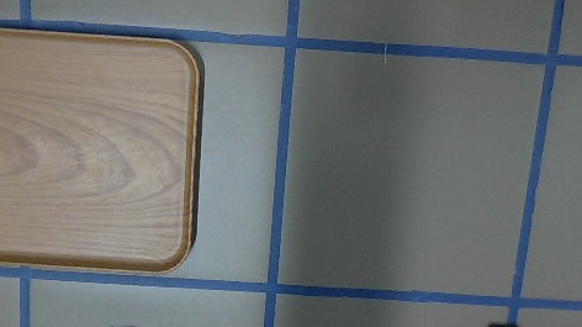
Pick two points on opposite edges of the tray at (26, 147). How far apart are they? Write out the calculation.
Actual size ≈ 22.4 cm
Edges: (21, 263), (36, 31)
Size in the image = √((36 − 21)² + (263 − 31)²) = 232 px
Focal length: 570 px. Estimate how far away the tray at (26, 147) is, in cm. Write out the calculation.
Depth = focal length × actual size / size in the image = 570 × 22.4 / 232 = 55.0 cm
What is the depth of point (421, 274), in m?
0.559
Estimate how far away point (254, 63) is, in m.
0.525
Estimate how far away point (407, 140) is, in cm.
53.8
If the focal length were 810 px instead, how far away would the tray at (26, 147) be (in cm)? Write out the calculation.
Depth = focal length × actual size / size in the image = 810 × 22.4 / 232 = 78.2 cm
